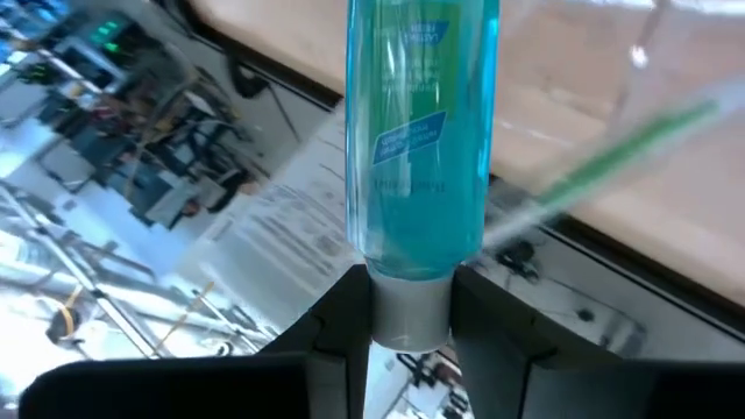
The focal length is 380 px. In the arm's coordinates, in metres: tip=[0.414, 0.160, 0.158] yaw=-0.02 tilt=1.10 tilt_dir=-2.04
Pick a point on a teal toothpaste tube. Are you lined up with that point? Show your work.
Teal toothpaste tube: pixel (421, 128)
Going straight down, the gripper lands: above the picture
Offset right in the picture ≈ -0.018 m
Offset up in the picture ≈ 0.035 m, ignoring height (the point only appears below the landing spot because of the viewpoint)
Picture right, in the arm's axes = (cos(yaw), sin(yaw)) = (cos(-0.02), sin(-0.02)) = (1.000, -0.020)
Picture up, in the arm's axes = (-sin(yaw), cos(yaw)) = (0.020, 1.000)
Move = offset right × picture right + offset up × picture up = -0.018 × (1.000, -0.020) + 0.035 × (0.020, 1.000) = (-0.017, 0.035) m
Target = tip + move = (0.414, 0.160) + (-0.017, 0.035) = (0.397, 0.195) m
Length of the move = √((-0.017)² + 0.035²) = 0.039 m
Lined up (within 0.02 m)? 0.039 ≥ 0.02, so no
